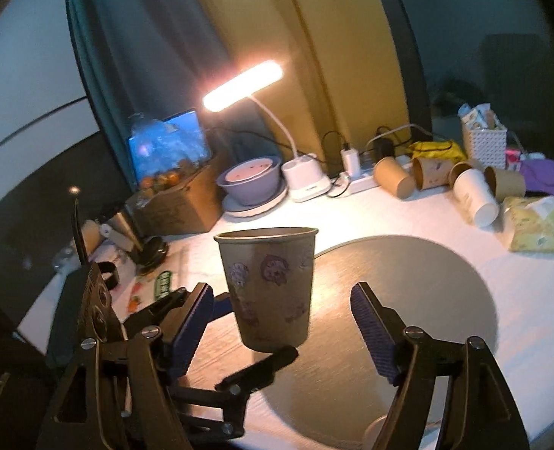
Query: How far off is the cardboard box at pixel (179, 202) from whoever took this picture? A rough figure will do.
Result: 20in.
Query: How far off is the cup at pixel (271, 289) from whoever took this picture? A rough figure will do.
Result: 5in.
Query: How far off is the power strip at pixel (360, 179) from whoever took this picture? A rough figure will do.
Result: 20in.
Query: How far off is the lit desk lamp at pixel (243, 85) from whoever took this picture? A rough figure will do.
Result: 14in.
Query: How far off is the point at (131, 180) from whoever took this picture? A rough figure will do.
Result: 24in.
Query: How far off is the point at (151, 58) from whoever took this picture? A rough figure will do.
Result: 19in.
